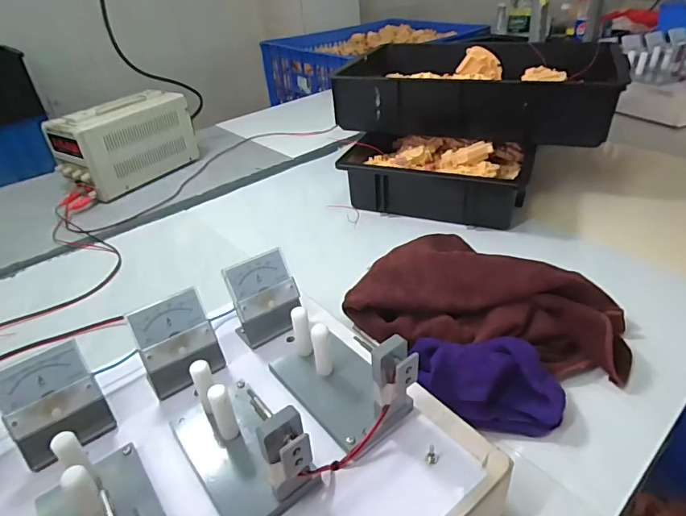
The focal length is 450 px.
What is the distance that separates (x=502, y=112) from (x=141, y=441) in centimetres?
66.6

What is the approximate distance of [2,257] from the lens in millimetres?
765

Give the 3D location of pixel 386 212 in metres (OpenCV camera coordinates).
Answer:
(0.074, -0.078, 0.773)

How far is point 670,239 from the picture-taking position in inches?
26.77

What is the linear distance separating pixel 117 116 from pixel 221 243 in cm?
36.5

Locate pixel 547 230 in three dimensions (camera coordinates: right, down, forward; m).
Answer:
(0.327, -0.045, 0.725)

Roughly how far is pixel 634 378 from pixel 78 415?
1.720ft

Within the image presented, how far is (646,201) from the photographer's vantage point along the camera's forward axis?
78.2 centimetres

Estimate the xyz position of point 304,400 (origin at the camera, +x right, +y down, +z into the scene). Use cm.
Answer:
(-3.2, 12.0, 38.1)

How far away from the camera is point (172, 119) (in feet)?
3.120

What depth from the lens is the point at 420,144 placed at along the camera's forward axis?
0.841 meters

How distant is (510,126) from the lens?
0.729m

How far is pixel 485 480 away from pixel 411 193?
19.28 inches

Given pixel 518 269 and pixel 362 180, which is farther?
pixel 362 180

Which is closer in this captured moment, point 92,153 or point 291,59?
point 92,153

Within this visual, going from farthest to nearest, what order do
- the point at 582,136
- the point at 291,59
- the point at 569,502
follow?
the point at 291,59
the point at 582,136
the point at 569,502

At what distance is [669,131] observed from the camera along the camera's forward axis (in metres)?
1.024

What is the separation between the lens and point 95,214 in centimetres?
83.6

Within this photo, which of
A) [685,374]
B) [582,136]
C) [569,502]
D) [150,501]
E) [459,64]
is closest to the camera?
[150,501]

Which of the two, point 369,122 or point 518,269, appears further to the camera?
point 369,122

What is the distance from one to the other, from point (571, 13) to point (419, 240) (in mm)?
1479

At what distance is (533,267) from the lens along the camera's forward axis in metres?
0.530

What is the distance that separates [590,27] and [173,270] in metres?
1.289
